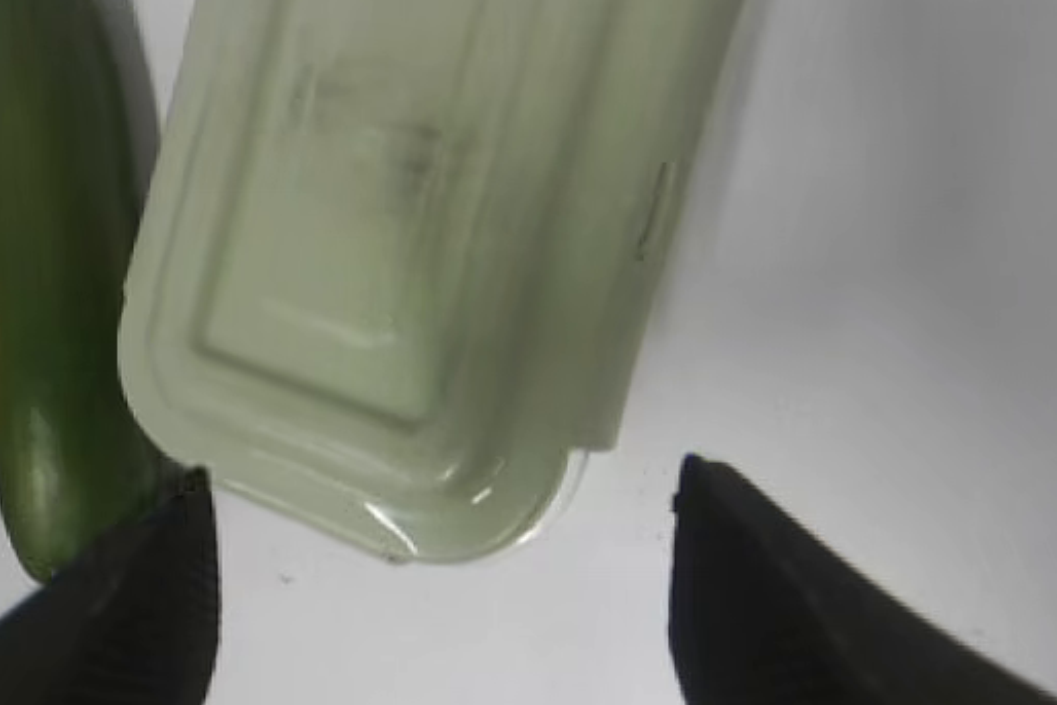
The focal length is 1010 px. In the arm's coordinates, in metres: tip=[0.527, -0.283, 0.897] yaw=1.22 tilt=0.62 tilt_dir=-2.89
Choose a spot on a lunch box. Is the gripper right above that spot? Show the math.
Lunch box: pixel (406, 177)
Going straight down, the gripper lands at: (569, 486)
Error right in the image: about -0.029 m
Error up in the image: about 0.058 m
Image right, in the arm's axes = (cos(yaw), sin(yaw)) = (cos(1.22), sin(1.22)) = (0.344, 0.939)
Image up, in the arm's axes = (-sin(yaw), cos(yaw)) = (-0.939, 0.344)
Move = error right * image right + error up * image up = -0.029 * (0.344, 0.939) + 0.058 * (-0.939, 0.344) = (-0.064, -0.007) m
Goal = tip + move = (0.527, -0.283) + (-0.064, -0.007) = (0.463, -0.290) m
Distance to move = sqrt((-0.064)^2 + (-0.007)^2) = 0.064 m
Lined up (within 0.02 m)? 0.064 >= 0.02, so no
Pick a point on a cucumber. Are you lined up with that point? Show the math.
Cucumber: pixel (44, 235)
Going straight down, the gripper lands at: (569, 486)
Error right in the image: about -0.142 m
Error up in the image: about 0.058 m
Image right, in the arm's axes = (cos(yaw), sin(yaw)) = (cos(1.22), sin(1.22)) = (0.344, 0.939)
Image up, in the arm's axes = (-sin(yaw), cos(yaw)) = (-0.939, 0.344)
Move = error right * image right + error up * image up = -0.142 * (0.344, 0.939) + 0.058 * (-0.939, 0.344) = (-0.103, -0.113) m
Goal = tip + move = (0.527, -0.283) + (-0.103, -0.113) = (0.424, -0.396) m
Distance to move = sqrt((-0.103)^2 + (-0.113)^2) = 0.153 m
Lined up (within 0.02 m)? 0.153 >= 0.02, so no
